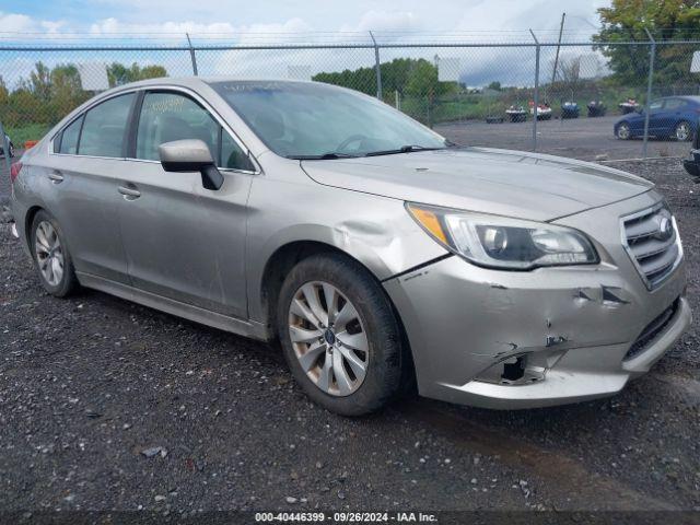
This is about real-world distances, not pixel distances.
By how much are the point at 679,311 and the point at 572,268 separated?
0.93m

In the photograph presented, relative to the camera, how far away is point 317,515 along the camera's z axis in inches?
89.4

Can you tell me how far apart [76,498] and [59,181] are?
8.54 ft

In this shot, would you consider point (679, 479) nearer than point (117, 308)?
Yes

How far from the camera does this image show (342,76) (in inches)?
399

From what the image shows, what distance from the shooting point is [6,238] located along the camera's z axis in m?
7.27

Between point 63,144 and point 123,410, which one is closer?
point 123,410

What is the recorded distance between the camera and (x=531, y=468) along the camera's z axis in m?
2.50

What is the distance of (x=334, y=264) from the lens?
274 centimetres

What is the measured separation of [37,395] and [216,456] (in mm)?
1224

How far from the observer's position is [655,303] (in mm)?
2596

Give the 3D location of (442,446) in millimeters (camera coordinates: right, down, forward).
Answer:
(397, 791, 2686)

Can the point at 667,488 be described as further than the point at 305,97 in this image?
No

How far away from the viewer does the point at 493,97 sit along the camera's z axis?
1539 cm

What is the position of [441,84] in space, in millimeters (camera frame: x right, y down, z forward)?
(1753, -3412, 12016)

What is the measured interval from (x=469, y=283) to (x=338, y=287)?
627mm

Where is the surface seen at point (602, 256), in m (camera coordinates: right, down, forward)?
(0.98, -0.02, 2.44)

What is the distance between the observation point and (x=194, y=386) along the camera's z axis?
10.8ft

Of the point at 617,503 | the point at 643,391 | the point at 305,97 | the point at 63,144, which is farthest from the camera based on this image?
the point at 63,144

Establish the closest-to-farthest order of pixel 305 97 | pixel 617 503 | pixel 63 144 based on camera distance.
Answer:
pixel 617 503 → pixel 305 97 → pixel 63 144

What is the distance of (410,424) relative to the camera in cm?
287

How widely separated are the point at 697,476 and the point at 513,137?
13.6 meters

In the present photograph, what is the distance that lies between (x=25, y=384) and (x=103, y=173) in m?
1.35
